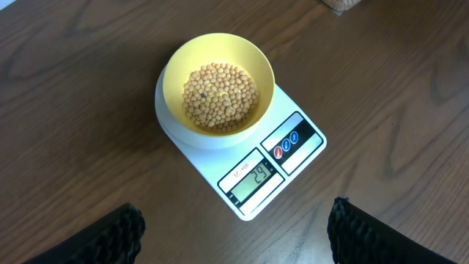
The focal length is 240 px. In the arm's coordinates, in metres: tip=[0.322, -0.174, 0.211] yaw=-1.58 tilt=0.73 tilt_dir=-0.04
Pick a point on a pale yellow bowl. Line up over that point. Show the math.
Pale yellow bowl: pixel (217, 47)
Where the gripper would land: (230, 204)
Error right in the image ≈ -0.019 m
Error up in the image ≈ 0.179 m
Image right, in the arm's axes = (cos(yaw), sin(yaw)) = (cos(-1.58), sin(-1.58)) = (-0.009, -1.000)
Image up, in the arm's axes = (-sin(yaw), cos(yaw)) = (1.000, -0.009)
Move = error right * image right + error up * image up = -0.019 * (-0.009, -1.000) + 0.179 * (1.000, -0.009) = (0.179, 0.017) m
New position = tip + move = (0.322, -0.174) + (0.179, 0.017) = (0.501, -0.157) m
Length of the move = sqrt(0.179^2 + 0.017^2) = 0.180 m
Lined up to begin with (within 0.02 m)? 0.180 >= 0.02, so no
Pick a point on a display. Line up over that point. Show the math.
Display: pixel (259, 173)
Where the gripper would land: (230, 204)
Error right in the image ≈ 0.036 m
Error up in the image ≈ 0.037 m
Image right, in the arm's axes = (cos(yaw), sin(yaw)) = (cos(-1.58), sin(-1.58)) = (-0.009, -1.000)
Image up, in the arm's axes = (-sin(yaw), cos(yaw)) = (1.000, -0.009)
Move = error right * image right + error up * image up = 0.036 * (-0.009, -1.000) + 0.037 * (1.000, -0.009) = (0.037, -0.036) m
New position = tip + move = (0.322, -0.174) + (0.037, -0.036) = (0.359, -0.210) m
Length of the move = sqrt(0.037^2 + (-0.036)^2) = 0.052 m
Lined up to begin with (within 0.02 m)? 0.052 >= 0.02, so no
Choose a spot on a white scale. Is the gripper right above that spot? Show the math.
White scale: pixel (248, 164)
Where the gripper would land: (230, 204)
Error right in the image ≈ 0.022 m
Error up in the image ≈ 0.048 m
Image right, in the arm's axes = (cos(yaw), sin(yaw)) = (cos(-1.58), sin(-1.58)) = (-0.009, -1.000)
Image up, in the arm's axes = (-sin(yaw), cos(yaw)) = (1.000, -0.009)
Move = error right * image right + error up * image up = 0.022 * (-0.009, -1.000) + 0.048 * (1.000, -0.009) = (0.048, -0.022) m
New position = tip + move = (0.322, -0.174) + (0.048, -0.022) = (0.370, -0.196) m
Length of the move = sqrt(0.048^2 + (-0.022)^2) = 0.053 m
Lined up (within 0.02 m)? 0.053 >= 0.02, so no
